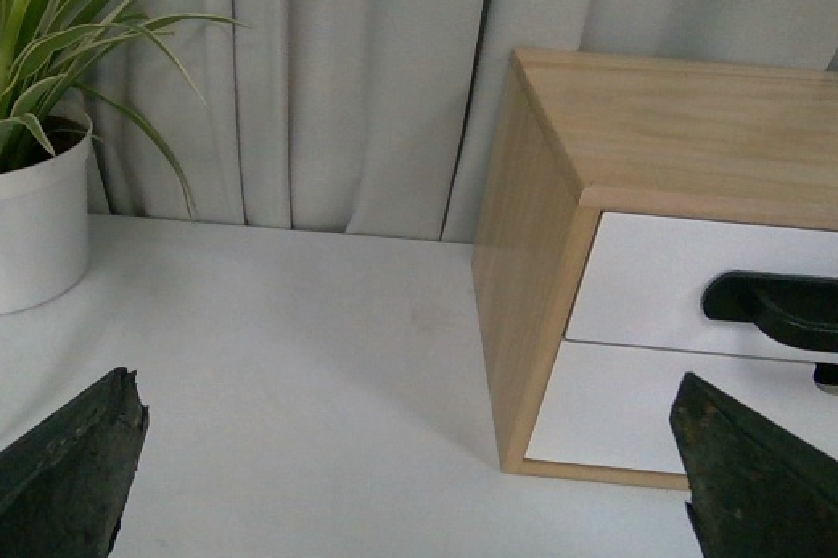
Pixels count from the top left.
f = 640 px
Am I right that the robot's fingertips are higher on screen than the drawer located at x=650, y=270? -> No.
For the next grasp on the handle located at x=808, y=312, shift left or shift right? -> Right!
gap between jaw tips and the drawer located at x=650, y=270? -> Looks like 26.4 centimeters.
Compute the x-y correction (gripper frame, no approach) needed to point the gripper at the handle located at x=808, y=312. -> Go 21.3 centimeters right and 9.8 centimeters down.
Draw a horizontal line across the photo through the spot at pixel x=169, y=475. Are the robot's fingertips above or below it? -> The robot's fingertips appear above the spot at pixel x=169, y=475 in the photo.
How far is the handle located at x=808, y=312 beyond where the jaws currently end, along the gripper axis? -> I'd say 17.4 centimeters.
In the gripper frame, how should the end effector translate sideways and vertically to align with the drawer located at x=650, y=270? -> Shift 14.7 centimeters right and 9.0 centimeters down.
